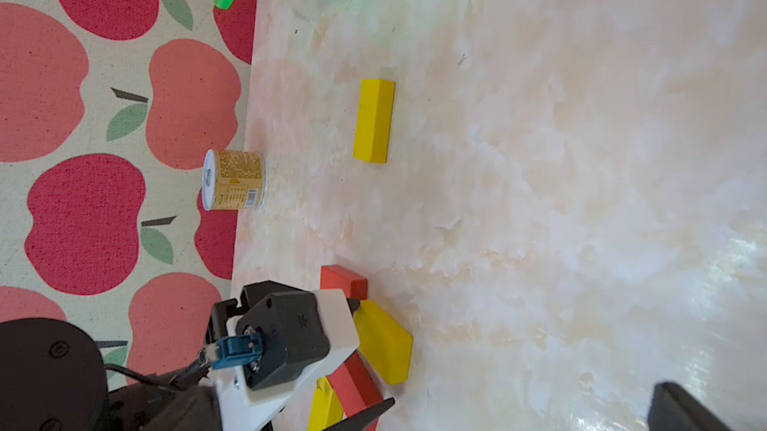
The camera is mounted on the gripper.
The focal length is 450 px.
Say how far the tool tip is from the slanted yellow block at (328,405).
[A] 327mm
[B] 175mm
A
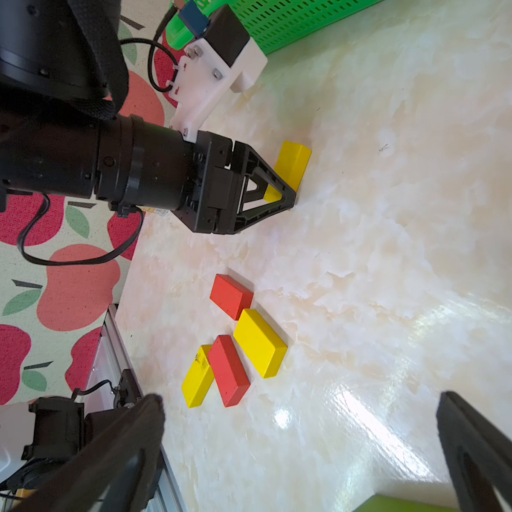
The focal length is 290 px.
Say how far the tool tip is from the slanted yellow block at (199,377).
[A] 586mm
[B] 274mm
B
